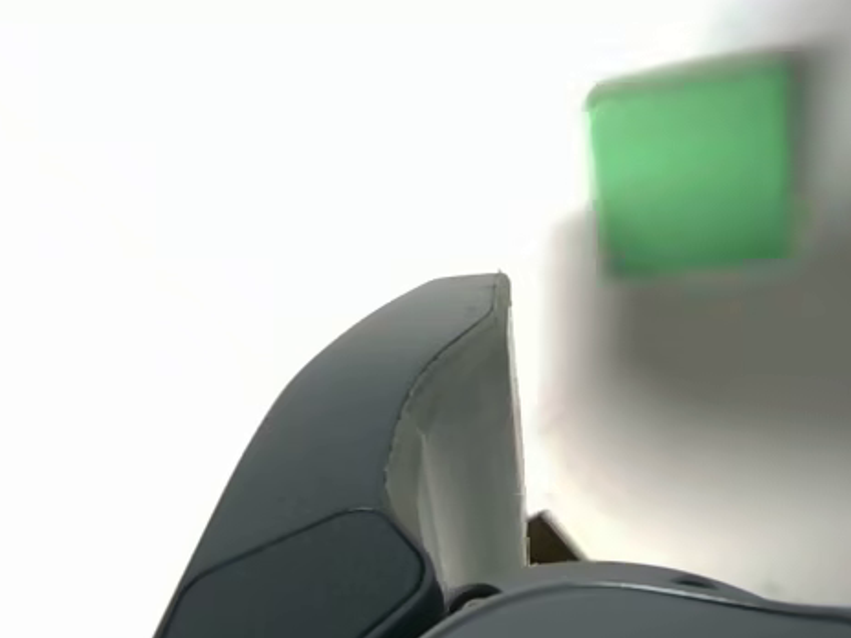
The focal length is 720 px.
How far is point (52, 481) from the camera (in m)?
0.287
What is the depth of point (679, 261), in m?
0.169
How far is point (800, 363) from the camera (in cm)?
20.4
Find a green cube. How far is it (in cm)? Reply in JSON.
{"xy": [692, 167], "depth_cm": 15.8}
